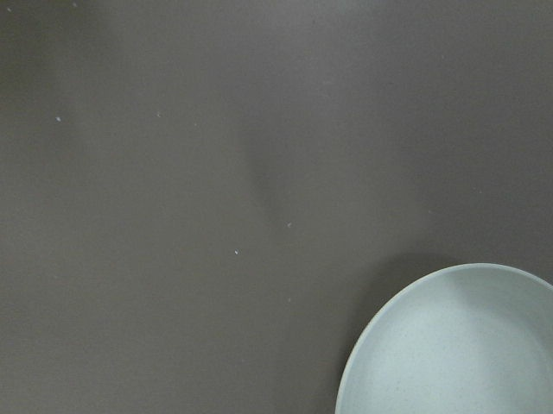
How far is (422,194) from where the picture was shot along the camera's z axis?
269mm

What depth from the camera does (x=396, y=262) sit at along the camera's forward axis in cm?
26.0

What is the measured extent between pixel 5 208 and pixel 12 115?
5.2 centimetres

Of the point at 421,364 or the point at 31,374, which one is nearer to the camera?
the point at 31,374

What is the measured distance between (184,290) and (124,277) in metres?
0.033

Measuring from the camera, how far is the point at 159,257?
228 mm

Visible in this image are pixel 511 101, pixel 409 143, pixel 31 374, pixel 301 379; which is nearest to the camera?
pixel 31 374

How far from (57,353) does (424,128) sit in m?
0.261

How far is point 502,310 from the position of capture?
25.6 cm

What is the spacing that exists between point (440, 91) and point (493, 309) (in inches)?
5.91

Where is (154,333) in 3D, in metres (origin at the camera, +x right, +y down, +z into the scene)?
(-0.068, 0.069, 0.223)

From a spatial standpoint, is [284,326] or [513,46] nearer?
[284,326]

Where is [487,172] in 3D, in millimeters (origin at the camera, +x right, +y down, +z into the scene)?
(148, -26, 282)

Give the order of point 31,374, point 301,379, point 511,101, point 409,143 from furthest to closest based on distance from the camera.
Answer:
point 511,101 → point 409,143 → point 301,379 → point 31,374

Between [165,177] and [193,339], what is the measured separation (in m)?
0.094

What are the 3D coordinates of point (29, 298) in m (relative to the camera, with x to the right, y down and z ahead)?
(-0.130, 0.047, 0.211)

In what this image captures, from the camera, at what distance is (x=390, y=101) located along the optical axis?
0.271 m

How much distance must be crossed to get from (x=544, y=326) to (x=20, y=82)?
1.135ft

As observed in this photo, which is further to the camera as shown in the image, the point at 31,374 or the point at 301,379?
the point at 301,379

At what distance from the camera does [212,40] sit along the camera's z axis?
0.249m

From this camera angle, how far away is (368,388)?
23.7 cm

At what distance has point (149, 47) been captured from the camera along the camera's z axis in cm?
23.9

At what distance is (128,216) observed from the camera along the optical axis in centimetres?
22.7
